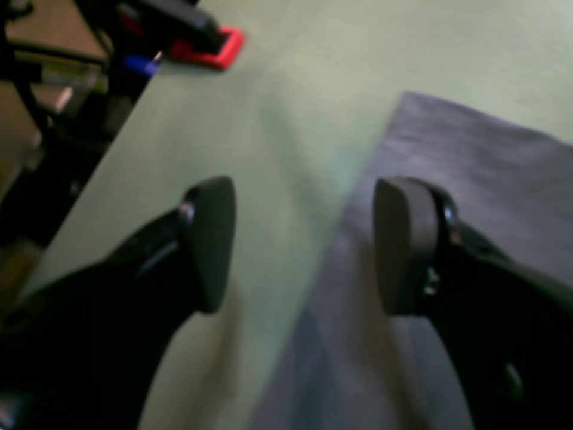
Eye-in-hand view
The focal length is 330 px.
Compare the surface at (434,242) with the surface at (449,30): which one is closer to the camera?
The surface at (434,242)
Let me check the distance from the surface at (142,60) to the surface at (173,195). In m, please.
Roughly 0.194 m
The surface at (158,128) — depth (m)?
Roughly 0.238 m
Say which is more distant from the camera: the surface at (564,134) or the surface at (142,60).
The surface at (142,60)
